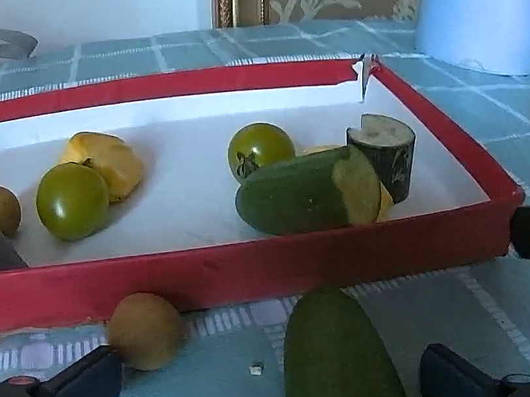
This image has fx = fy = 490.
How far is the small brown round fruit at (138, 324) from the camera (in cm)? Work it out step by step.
Physical size ≈ 2.6 cm
Edges: (118, 304), (173, 359)
Apparent size = sqrt((173 - 118)^2 + (359 - 304)^2) = 78 px
Depth = focal length * physical size / apparent size = 490 * 2.6 / 78 = 16.3 cm
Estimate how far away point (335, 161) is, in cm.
17.5
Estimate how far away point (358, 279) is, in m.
0.195
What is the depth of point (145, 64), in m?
0.462
